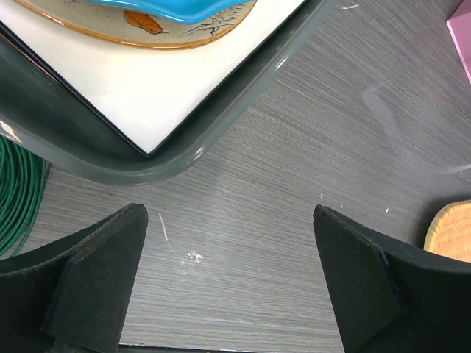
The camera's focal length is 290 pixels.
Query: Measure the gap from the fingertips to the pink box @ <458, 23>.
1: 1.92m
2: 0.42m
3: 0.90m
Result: 2
